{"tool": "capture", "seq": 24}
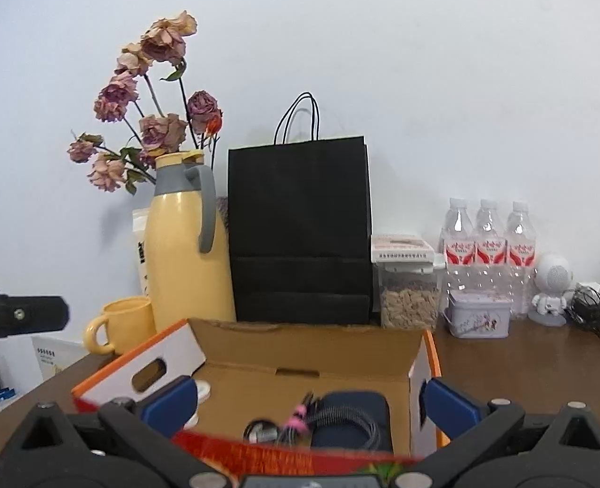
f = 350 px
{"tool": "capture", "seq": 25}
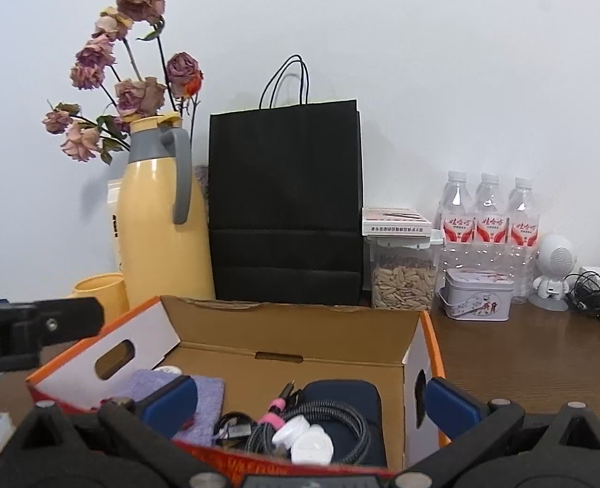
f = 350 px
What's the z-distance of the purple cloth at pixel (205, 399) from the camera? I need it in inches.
12
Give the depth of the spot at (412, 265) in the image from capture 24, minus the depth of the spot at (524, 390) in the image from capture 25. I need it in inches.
9
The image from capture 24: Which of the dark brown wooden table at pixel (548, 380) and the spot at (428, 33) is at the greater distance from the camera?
spot at (428, 33)
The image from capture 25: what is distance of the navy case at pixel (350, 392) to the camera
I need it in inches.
11
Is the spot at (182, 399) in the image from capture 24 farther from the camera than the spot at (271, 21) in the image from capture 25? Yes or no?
No
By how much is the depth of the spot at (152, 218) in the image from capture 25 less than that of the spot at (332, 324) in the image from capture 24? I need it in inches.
6
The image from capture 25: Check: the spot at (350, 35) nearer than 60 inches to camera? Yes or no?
Yes
